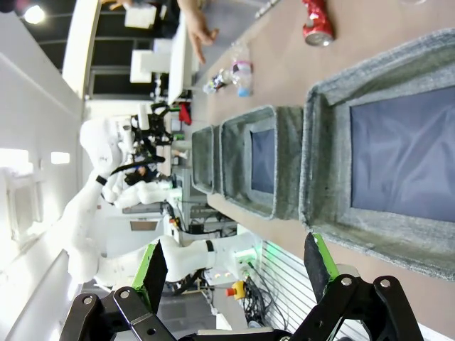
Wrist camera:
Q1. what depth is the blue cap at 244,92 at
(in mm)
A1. I'd say 694 mm.

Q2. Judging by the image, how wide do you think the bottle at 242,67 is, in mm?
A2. Roughly 58 mm.

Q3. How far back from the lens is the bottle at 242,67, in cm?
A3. 68.1 cm, roughly.

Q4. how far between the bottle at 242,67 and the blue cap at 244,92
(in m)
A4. My estimate is 0.074 m.

